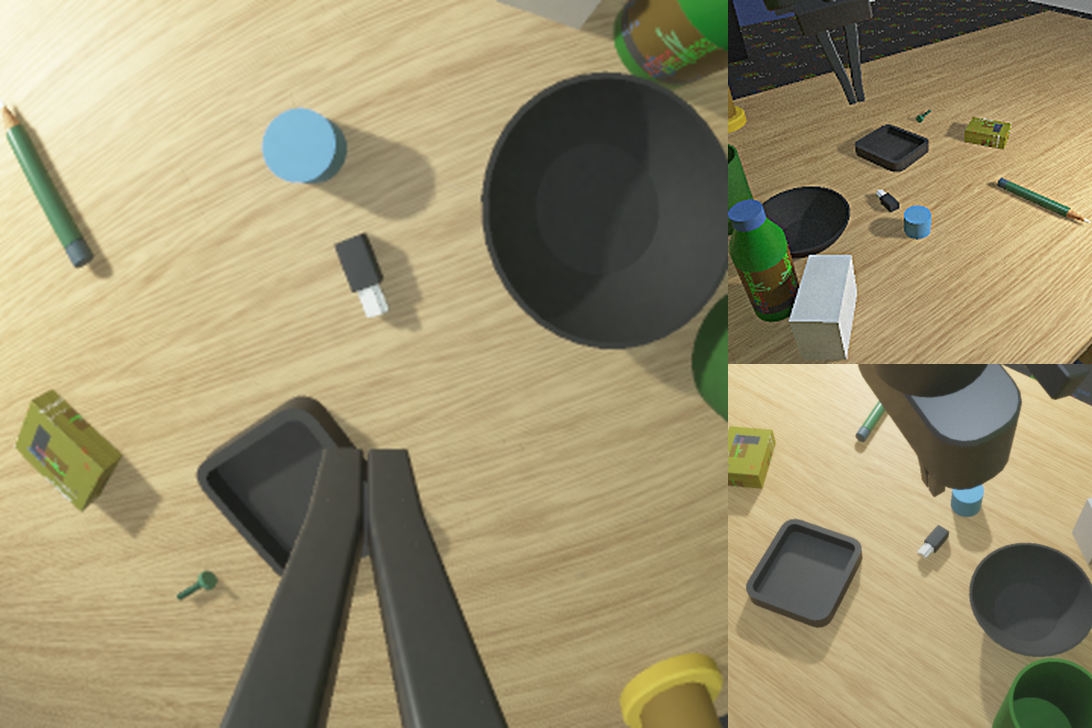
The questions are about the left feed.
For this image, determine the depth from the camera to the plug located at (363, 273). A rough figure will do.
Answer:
26 cm
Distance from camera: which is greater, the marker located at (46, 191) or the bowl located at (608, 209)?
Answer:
the marker
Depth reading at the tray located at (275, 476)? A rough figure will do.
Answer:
32 cm
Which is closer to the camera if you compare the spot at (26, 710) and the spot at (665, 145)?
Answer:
the spot at (665, 145)
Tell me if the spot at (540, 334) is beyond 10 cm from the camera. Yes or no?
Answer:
yes
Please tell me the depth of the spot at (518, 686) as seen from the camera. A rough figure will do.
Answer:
35 cm
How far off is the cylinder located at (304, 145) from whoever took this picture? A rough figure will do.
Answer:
23 cm
